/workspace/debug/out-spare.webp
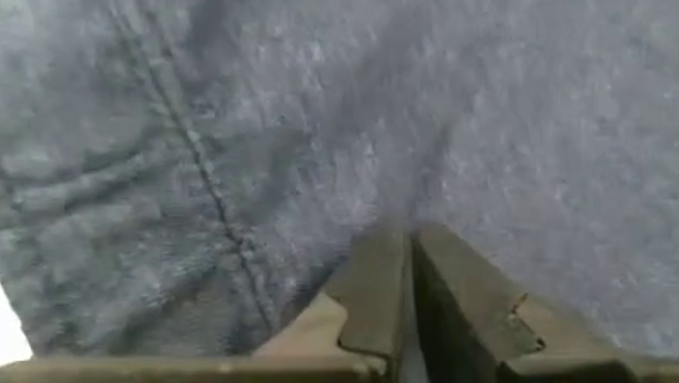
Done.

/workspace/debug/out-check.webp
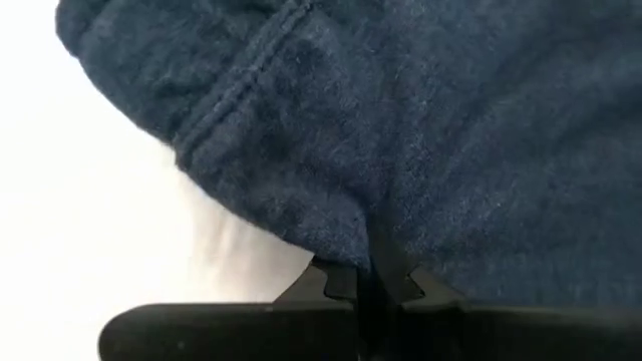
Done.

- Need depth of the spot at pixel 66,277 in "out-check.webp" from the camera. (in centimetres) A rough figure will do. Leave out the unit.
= 10
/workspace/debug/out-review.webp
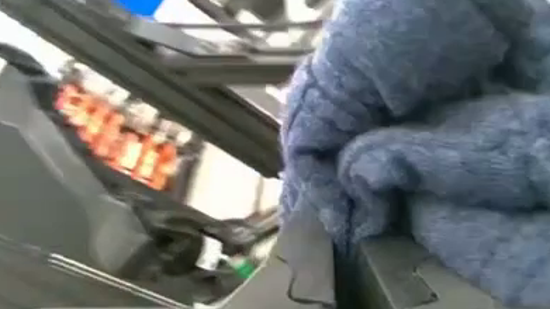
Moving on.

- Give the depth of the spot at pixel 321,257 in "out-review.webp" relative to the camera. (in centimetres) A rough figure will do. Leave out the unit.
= 7
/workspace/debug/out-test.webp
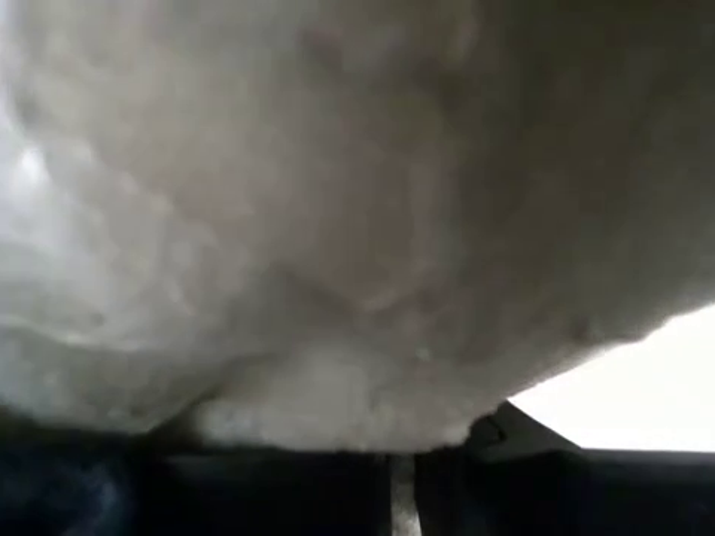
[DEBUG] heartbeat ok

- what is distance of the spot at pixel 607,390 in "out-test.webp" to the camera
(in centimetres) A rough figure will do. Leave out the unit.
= 13
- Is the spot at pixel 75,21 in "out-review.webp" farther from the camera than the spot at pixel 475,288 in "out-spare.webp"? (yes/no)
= yes
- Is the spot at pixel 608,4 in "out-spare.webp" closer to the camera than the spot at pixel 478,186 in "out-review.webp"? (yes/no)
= no
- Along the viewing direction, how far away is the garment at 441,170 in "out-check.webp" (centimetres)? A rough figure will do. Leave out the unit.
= 12
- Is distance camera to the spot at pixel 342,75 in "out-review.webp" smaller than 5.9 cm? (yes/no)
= no
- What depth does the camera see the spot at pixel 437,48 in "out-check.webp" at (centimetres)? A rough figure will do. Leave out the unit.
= 12
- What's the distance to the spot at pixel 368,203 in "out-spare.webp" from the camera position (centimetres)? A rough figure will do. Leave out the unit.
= 11
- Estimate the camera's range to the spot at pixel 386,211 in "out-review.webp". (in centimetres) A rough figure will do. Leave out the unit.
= 9
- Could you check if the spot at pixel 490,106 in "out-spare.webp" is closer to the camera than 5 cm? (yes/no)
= no
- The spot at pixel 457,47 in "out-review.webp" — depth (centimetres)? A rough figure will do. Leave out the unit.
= 8
